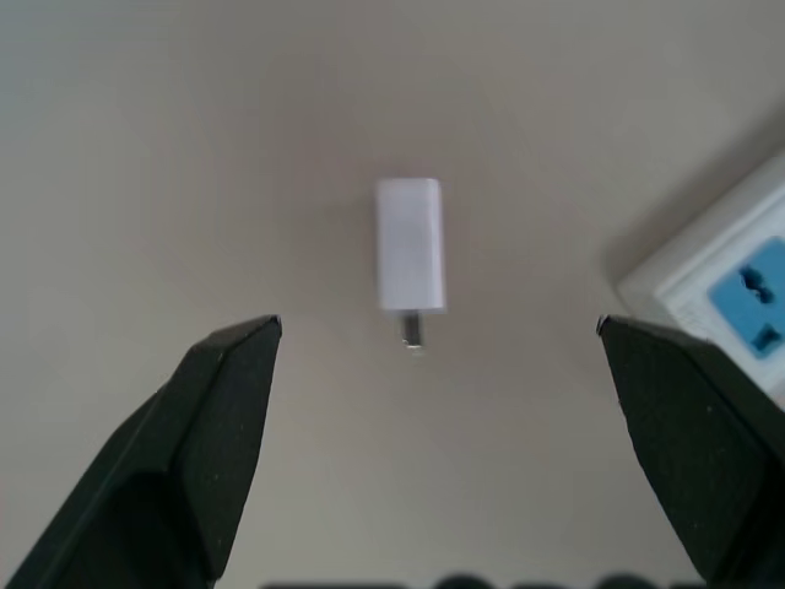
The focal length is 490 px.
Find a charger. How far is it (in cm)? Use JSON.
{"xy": [410, 244], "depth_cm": 17.8}
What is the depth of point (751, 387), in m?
0.068
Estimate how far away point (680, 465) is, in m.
0.075
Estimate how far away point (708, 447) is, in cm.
6.9
